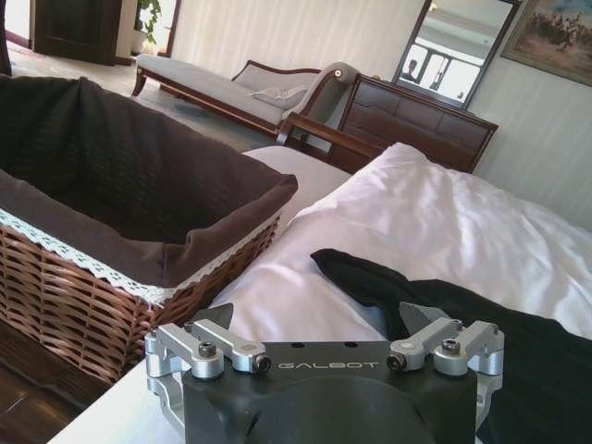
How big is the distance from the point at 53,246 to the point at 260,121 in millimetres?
2762

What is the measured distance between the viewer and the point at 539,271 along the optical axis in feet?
2.151

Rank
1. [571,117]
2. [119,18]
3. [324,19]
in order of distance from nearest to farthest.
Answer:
[571,117] < [324,19] < [119,18]

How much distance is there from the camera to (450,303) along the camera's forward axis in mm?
431

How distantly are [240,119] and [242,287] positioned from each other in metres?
2.901

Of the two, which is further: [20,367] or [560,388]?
[560,388]

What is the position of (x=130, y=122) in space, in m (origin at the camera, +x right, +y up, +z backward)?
(-0.262, 0.164, -0.571)

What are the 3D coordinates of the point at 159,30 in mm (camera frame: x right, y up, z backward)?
(-1746, 2482, -4584)

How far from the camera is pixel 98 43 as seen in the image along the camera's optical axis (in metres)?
3.793

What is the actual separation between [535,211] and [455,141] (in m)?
1.627

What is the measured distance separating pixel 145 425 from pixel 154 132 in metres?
0.483

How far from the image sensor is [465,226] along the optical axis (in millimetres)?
758

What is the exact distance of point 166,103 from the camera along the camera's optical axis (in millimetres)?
3304

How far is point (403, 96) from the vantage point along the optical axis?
2.779m

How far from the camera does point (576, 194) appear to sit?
2.986 metres

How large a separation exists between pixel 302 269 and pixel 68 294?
204mm

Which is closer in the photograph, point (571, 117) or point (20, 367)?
point (20, 367)

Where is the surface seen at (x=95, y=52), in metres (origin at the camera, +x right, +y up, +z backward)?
(-2.124, 1.839, -3.807)

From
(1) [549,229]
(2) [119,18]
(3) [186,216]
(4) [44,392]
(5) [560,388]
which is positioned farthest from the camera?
(2) [119,18]

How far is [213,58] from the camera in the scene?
11.898ft

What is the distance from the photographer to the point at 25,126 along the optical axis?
0.516m

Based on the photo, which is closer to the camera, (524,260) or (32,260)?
(32,260)

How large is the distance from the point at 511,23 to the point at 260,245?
3.272 metres
